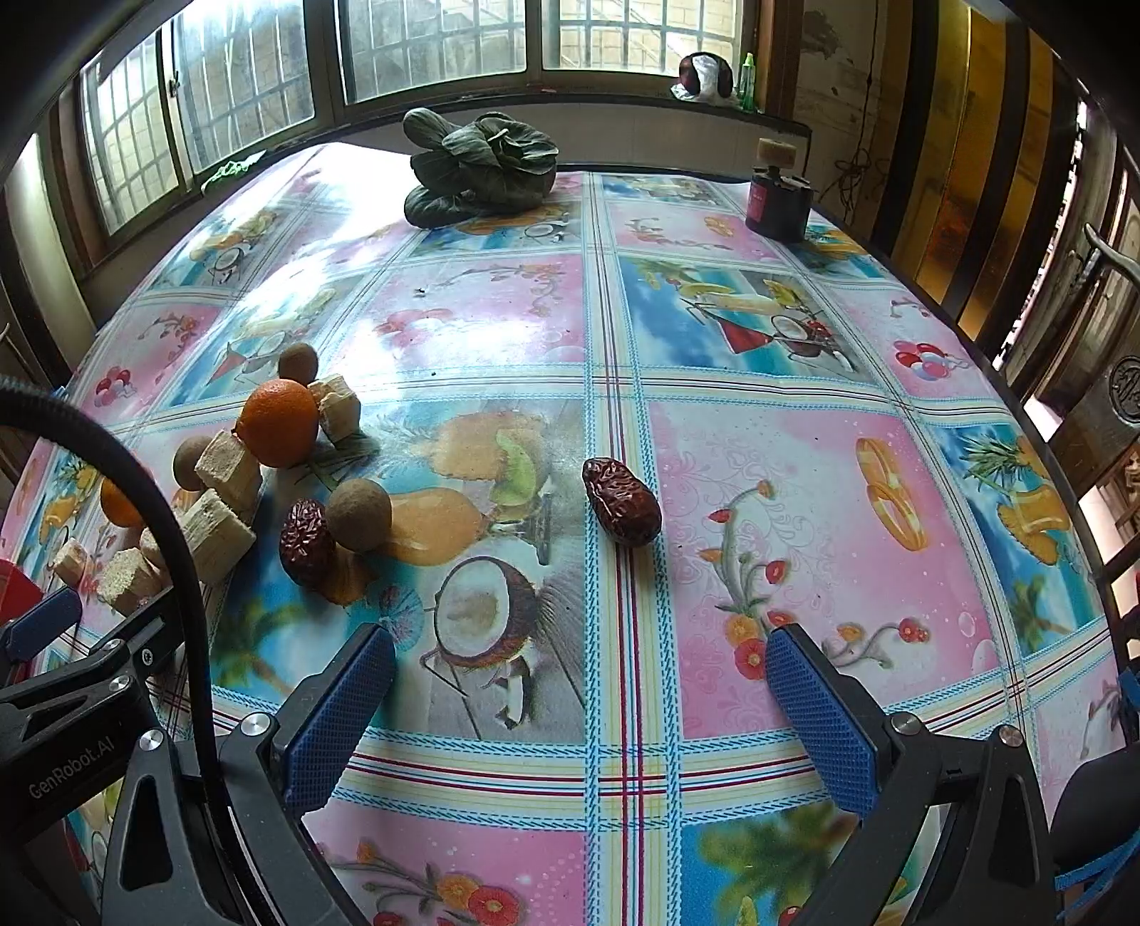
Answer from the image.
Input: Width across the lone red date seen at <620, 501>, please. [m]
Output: 0.017 meters
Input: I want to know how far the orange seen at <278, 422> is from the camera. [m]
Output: 0.130 meters
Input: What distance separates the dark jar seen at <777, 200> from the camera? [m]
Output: 0.275 meters
